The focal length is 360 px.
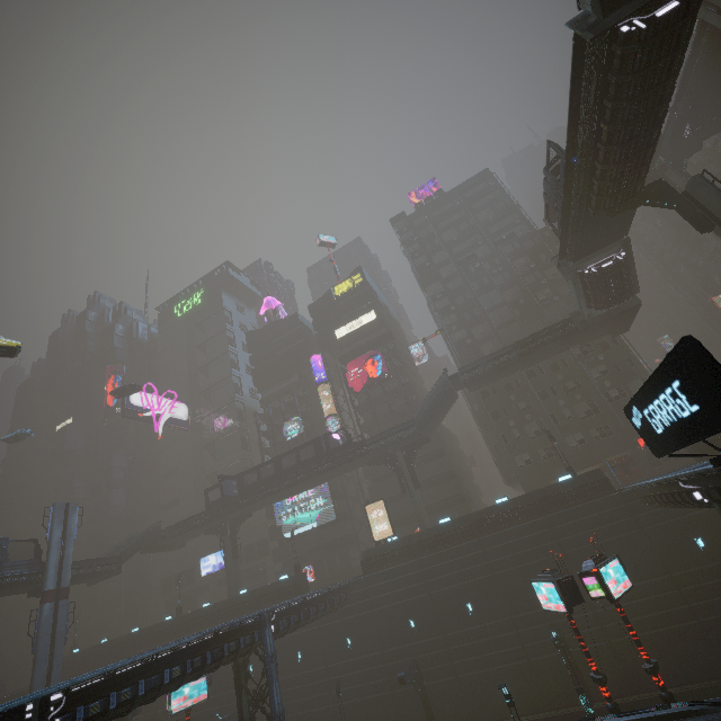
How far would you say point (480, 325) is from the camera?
5109cm

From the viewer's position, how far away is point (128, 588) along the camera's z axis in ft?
217

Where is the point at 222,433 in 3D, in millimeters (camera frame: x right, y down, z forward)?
(-26701, 14059, 69750)

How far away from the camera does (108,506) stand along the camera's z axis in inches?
2793

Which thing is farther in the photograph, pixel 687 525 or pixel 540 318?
pixel 540 318

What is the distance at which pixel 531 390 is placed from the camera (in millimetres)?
43812

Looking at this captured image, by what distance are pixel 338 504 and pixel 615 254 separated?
4318 centimetres

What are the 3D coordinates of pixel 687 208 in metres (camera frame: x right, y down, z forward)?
(21.04, -9.74, 23.17)

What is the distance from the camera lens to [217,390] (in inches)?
2963

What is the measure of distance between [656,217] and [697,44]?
52.1 meters

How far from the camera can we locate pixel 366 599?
113 ft

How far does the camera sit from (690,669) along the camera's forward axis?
24.5m

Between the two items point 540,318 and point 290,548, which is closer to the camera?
point 540,318

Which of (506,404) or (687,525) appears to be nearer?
(687,525)

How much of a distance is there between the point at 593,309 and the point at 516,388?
14.8 m

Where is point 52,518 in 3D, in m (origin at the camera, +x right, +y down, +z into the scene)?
(-31.30, 16.08, 36.62)

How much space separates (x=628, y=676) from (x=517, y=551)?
9761mm

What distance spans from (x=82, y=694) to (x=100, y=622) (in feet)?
230

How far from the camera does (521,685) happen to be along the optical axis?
1094 inches

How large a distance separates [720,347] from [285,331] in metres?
90.3

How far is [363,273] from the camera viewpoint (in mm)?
62688

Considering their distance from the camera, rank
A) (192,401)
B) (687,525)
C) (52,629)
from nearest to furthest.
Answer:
(687,525), (52,629), (192,401)

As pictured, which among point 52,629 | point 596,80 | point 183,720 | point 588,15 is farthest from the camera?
point 183,720
